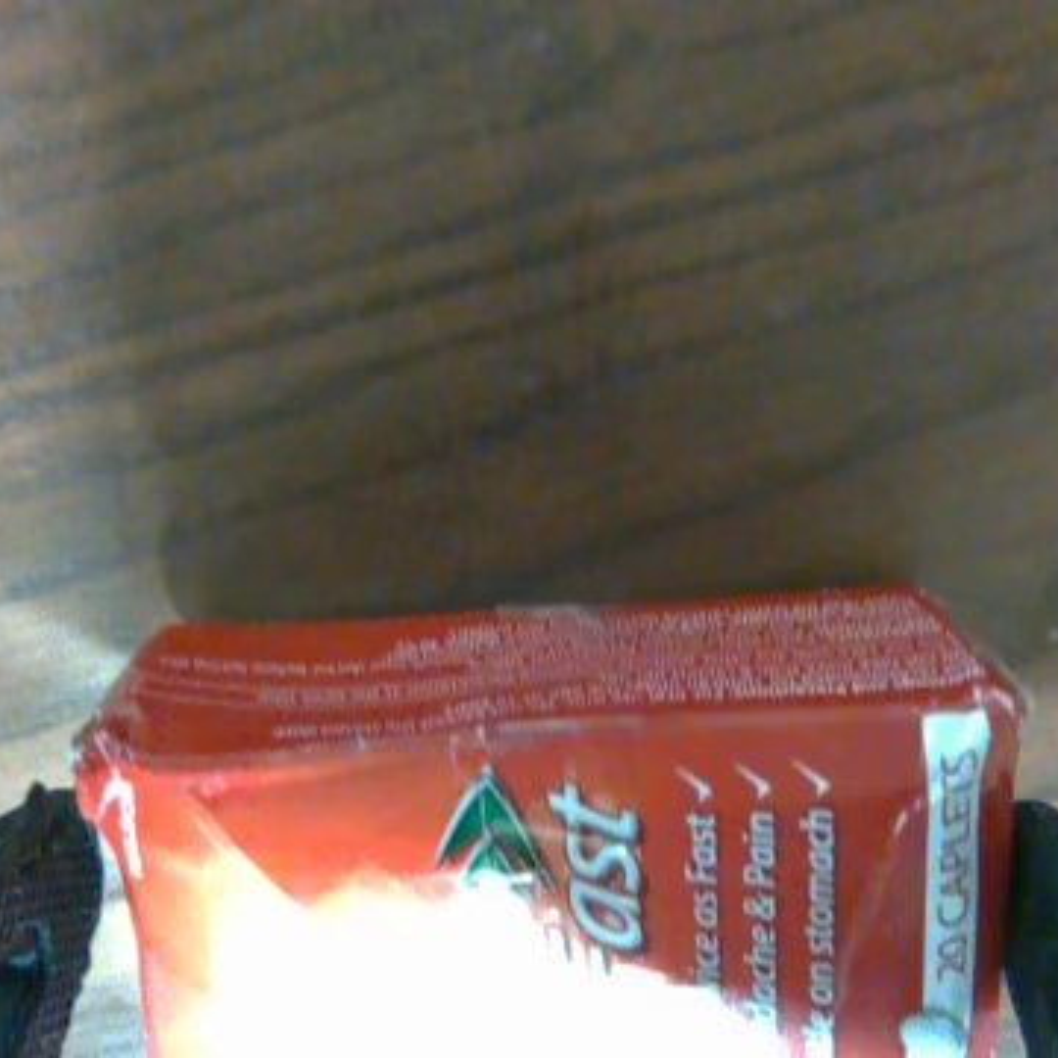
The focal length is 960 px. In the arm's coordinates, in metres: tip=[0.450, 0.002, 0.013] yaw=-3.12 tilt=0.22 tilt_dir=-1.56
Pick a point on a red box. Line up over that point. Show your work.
Red box: pixel (553, 762)
Spot straight below the gripper: (541, 875)
Gap right in the image ≈ 0.000 m
Gap up in the image ≈ 0.017 m
Image right, in the arm's axes = (cos(yaw), sin(yaw)) = (cos(-3.12), sin(-3.12)) = (-1.000, -0.022)
Image up, in the arm's axes = (-sin(yaw), cos(yaw)) = (0.022, -1.000)
Move = gap right * image right + gap up * image up = 0.000 * (-1.000, -0.022) + 0.017 * (0.022, -1.000) = (0.000, -0.017) m
Goal = tip + move = (0.450, 0.002) + (0.000, -0.017) = (0.450, -0.015) m
Distance to move = sqrt(0.000^2 + (-0.017)^2) = 0.017 m
Lined up before moving (within 0.02 m)? 0.017 < 0.02, so yes
